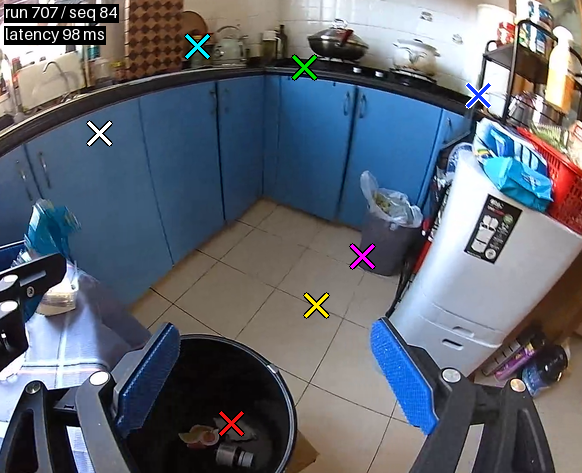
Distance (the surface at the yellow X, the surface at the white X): 95.2 cm
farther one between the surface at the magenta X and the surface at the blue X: The surface at the magenta X
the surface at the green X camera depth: 110.1 cm
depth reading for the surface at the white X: 54.9 cm
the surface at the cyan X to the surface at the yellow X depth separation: 16.1 cm
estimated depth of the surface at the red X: 37.8 cm
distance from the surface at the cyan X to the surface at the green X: 65.5 cm
